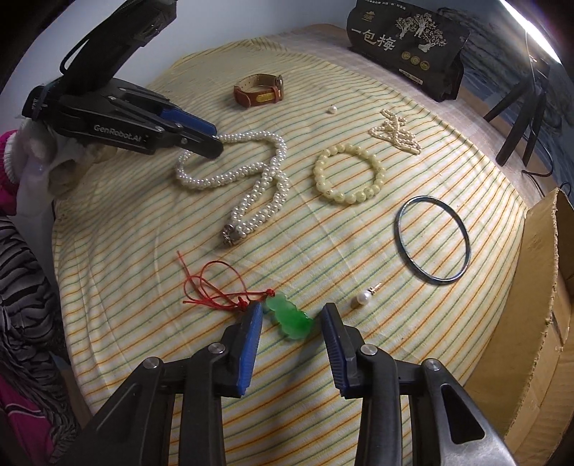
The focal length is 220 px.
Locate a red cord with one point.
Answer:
(212, 286)

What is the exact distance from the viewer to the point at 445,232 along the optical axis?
0.131 m

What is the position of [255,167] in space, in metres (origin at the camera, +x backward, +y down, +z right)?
(-0.157, -0.061, -0.025)

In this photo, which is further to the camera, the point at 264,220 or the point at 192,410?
the point at 264,220

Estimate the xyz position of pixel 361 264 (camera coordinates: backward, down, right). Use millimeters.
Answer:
(-126, 9, 43)

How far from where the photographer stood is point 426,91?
22.2 cm

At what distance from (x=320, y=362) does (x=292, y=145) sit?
0.521 feet

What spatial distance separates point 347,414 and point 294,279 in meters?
0.085

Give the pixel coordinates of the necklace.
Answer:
(244, 172)

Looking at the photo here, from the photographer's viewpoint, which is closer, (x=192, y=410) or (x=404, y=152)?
(x=192, y=410)

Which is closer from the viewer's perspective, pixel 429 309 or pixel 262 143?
pixel 429 309

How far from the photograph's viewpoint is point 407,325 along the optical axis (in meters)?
0.110

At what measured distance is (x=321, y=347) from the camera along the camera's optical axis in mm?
110

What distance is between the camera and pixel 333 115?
7.25 inches

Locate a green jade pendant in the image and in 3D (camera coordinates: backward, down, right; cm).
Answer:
[288,317], at (-11.6, 3.7, 0.0)

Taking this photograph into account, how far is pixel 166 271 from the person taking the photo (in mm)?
131

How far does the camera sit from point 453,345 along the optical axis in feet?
0.330

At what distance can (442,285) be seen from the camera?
11.7 centimetres

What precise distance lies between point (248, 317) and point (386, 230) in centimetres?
10.0

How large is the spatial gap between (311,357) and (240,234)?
8.5cm
